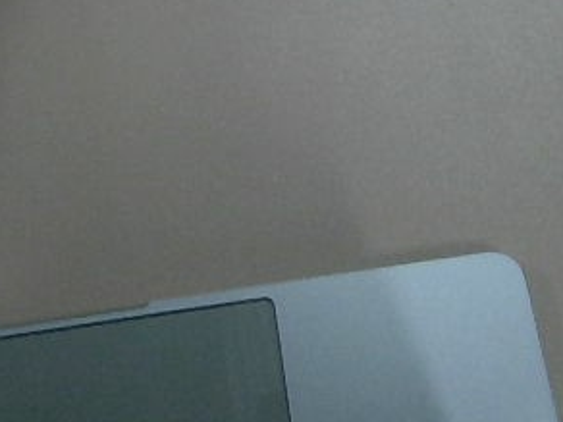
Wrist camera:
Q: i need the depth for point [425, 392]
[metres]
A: 0.296 metres
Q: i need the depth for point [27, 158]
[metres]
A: 0.327 metres
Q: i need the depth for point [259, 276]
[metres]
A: 0.315 metres
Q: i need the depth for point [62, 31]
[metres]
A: 0.337 metres
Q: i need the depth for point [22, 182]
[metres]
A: 0.325 metres
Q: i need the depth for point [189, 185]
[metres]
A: 0.323 metres
